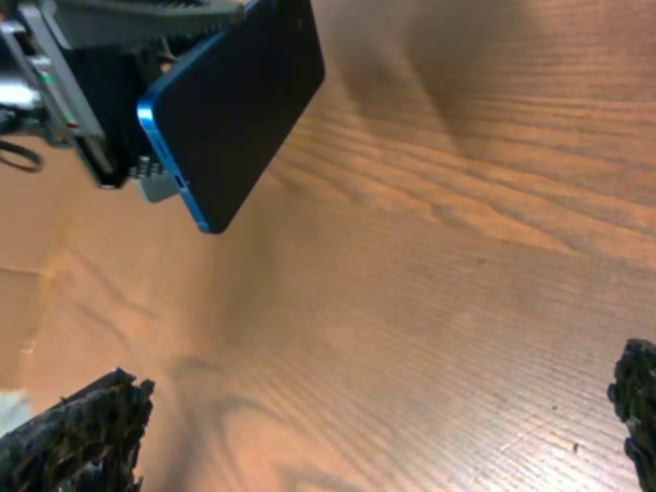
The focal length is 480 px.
- Tool tip moves 10 inches along its heading. Still short of the phone located at (219, 110) afterwards?
- no
- From what the wrist cam shows, up or down to be dead-on the phone located at (219, 110)?
- up
- Tell me whether the phone located at (219, 110) sits left of the fingers.
- yes
